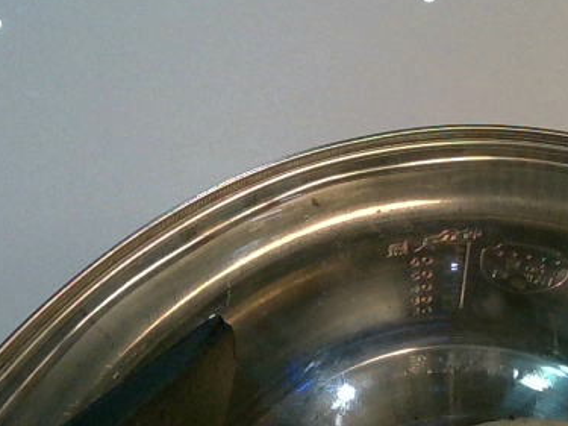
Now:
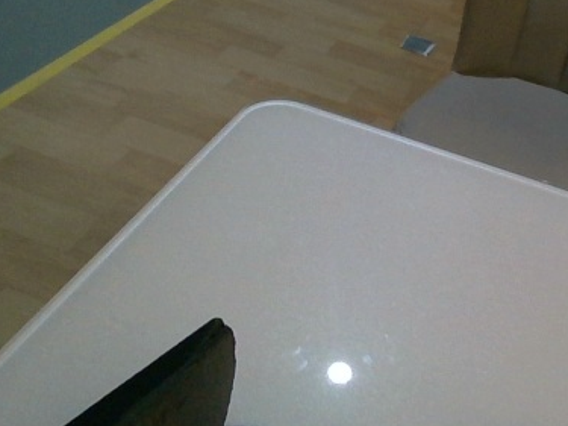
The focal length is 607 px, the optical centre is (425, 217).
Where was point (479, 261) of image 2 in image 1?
[46, 68]
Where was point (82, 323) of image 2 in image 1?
out of view
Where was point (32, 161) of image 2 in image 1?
out of view
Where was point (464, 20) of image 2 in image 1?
out of view
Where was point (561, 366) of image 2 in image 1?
[146, 157]
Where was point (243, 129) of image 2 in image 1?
out of view
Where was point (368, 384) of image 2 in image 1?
out of view
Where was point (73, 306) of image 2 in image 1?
out of view
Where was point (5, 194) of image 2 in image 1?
out of view
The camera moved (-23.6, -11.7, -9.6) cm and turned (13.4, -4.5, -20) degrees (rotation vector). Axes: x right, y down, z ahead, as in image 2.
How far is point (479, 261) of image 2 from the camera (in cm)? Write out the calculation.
Match in image 1: (46, 68)
Lens distortion: small
With the camera's turn undone = (46, 68) rotated by (-13.4, 4.5, 20) degrees = (168, 112)
Disparity in x = 168 − 479 = -311 px
Pixels from centre = 168 − 425 = -257 px
Depth = (focal length × move right − pixels from centre × move ahead) / disparity = (607 × (-23.6) − (-257) × (-9.6)) / (-311) = (-14325.2 − 2467.2) / (-311) = -16792.4 / (-311) = 54.0 cm
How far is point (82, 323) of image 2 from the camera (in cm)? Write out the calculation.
Match in image 1: out of view, so can't triangulate
Depth ≈ 42.2 cm
